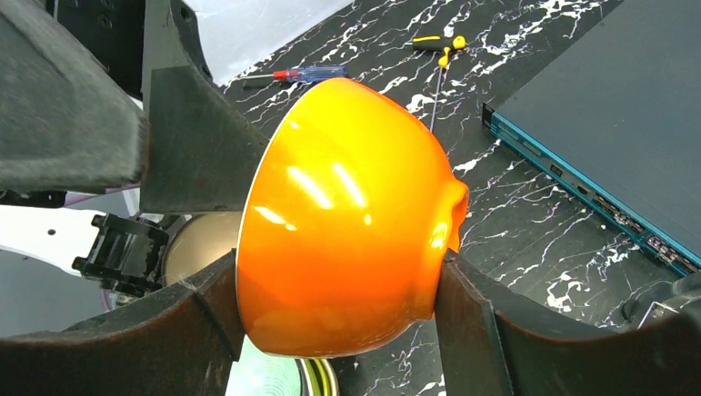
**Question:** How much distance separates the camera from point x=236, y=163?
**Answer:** 6.2 inches

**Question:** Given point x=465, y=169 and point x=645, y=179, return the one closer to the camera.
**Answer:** Point x=645, y=179

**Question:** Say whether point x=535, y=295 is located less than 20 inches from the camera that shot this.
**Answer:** Yep

